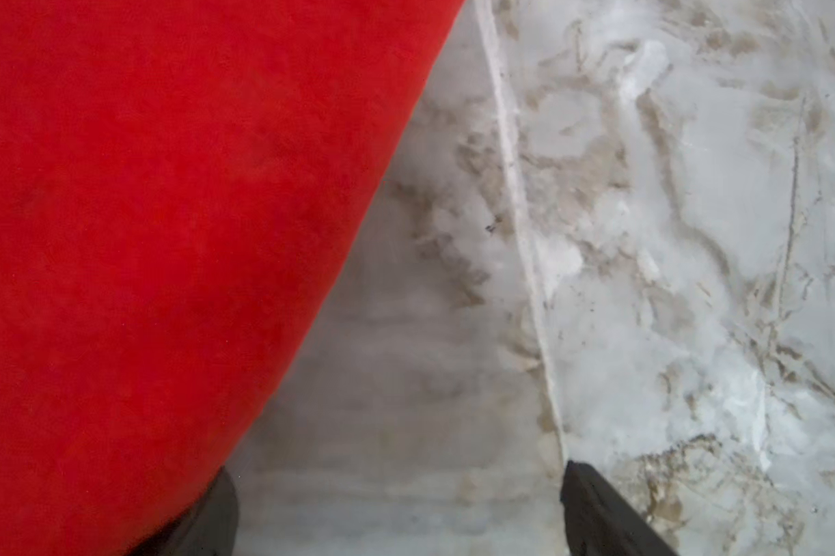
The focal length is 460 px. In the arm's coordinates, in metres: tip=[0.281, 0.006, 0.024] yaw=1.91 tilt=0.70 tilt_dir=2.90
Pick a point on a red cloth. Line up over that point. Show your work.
Red cloth: pixel (102, 21)
Where the gripper would land: (362, 468)
Offset right in the picture: about -0.056 m
Offset up in the picture: about 0.088 m
Picture right, in the arm's axes = (cos(yaw), sin(yaw)) = (cos(1.91), sin(1.91)) = (-0.333, 0.943)
Picture up, in the arm's axes = (-sin(yaw), cos(yaw)) = (-0.943, -0.333)
Move = offset right * picture right + offset up * picture up = -0.056 * (-0.333, 0.943) + 0.088 * (-0.943, -0.333) = (-0.064, -0.082) m
Goal = tip + move = (0.281, 0.006) + (-0.064, -0.082) = (0.217, -0.076) m
Distance to move = sqrt((-0.064)^2 + (-0.082)^2) = 0.104 m
Lined up to begin with (within 0.02 m)? 0.104 >= 0.02, so no
